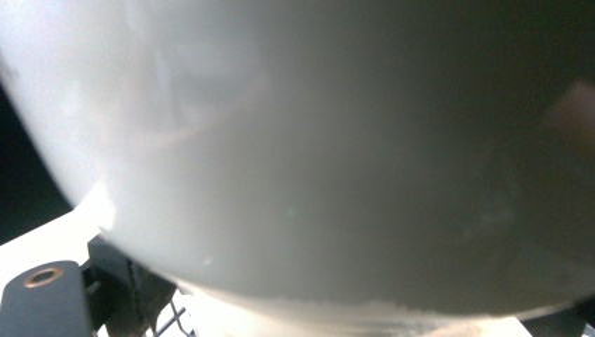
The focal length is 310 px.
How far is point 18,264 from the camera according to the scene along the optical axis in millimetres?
399
